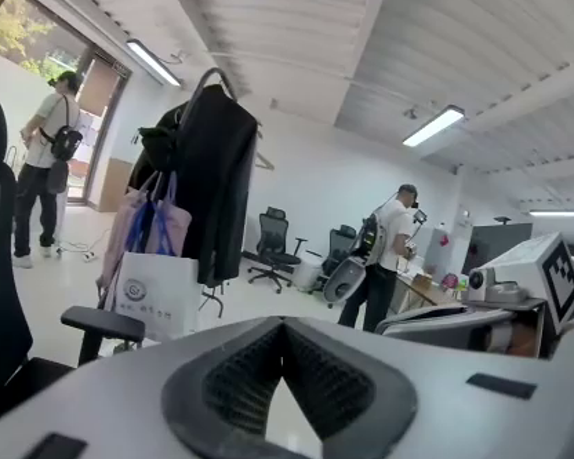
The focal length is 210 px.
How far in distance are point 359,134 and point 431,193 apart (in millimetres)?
1664

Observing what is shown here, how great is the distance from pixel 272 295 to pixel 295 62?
2.80 m

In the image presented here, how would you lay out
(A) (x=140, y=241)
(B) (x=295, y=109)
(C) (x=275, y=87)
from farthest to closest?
(B) (x=295, y=109), (C) (x=275, y=87), (A) (x=140, y=241)

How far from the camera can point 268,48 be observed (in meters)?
1.95

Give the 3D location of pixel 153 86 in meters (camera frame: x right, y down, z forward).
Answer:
(-2.413, -2.593, 2.864)

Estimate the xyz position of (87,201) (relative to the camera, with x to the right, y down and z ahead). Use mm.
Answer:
(-3362, -414, 2650)

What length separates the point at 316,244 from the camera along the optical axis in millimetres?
3453

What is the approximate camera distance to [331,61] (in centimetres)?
192.6

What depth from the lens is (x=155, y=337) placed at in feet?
1.80

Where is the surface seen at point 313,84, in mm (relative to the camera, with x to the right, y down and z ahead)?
(389, -1986, 2478)

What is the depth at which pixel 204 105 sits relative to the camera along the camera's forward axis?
0.66m

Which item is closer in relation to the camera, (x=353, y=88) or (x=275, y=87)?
(x=353, y=88)

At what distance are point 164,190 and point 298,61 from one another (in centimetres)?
246.2

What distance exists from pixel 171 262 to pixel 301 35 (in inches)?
93.95

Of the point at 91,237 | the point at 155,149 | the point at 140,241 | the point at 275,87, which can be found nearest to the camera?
the point at 155,149

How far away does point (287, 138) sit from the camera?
3.32m

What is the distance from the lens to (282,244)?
10.211 feet

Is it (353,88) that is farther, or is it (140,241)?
(353,88)

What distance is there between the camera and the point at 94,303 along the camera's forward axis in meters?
1.16

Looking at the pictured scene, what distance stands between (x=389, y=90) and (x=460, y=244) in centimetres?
290.2

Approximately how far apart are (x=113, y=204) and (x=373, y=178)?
172.57 inches

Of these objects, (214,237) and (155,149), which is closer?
(155,149)

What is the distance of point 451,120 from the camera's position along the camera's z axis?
164.1 centimetres
